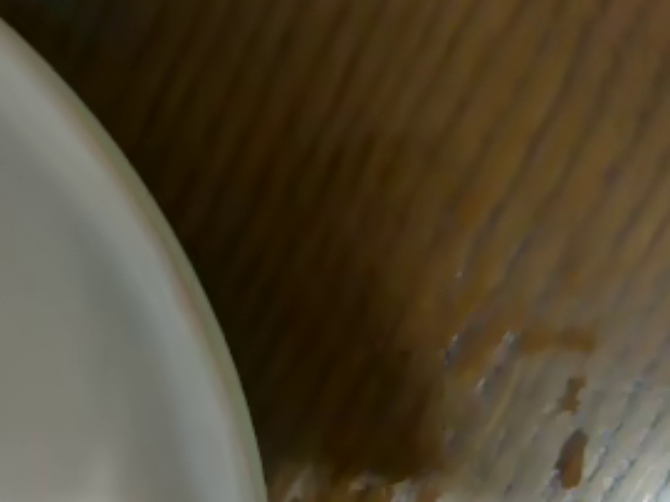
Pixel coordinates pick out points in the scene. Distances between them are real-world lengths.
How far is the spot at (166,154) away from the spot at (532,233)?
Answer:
5.1 cm
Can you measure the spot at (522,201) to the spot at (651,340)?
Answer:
2.5 cm
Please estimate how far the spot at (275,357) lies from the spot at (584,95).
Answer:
5.4 cm
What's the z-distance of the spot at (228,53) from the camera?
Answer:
11.0 cm
